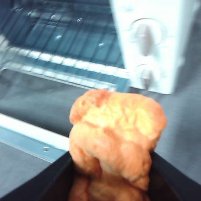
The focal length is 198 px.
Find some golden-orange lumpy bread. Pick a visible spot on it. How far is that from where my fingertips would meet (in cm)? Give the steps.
Where the fingertips would meet: pixel (110, 152), depth ≈ 12.3 cm
Golden-orange lumpy bread: pixel (114, 132), depth ≈ 8.8 cm
Ahead = object depth - fingertip depth = 8.8 - 12.3 = -3.5 cm
Right of the fingertips ≈ 0.1 cm
Down from the fingertips ≈ -1.8 cm
Straight-line distance = sqrt(ahead^2 + right^2 + down^2) = sqrt((-3.5)^2 + 0.1^2 + (-1.8)^2) = 3.9 cm
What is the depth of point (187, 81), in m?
0.351
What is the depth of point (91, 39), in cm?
39.7
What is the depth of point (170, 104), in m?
0.338
